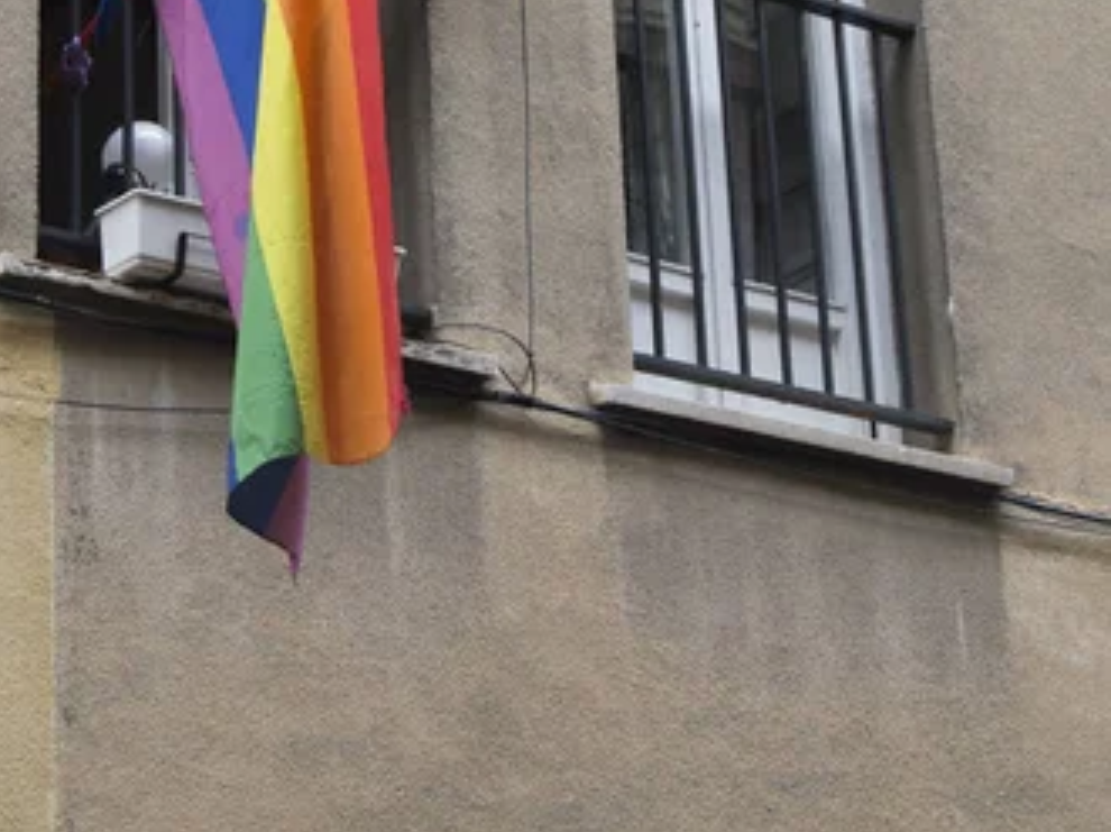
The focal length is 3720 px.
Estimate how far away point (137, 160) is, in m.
8.680
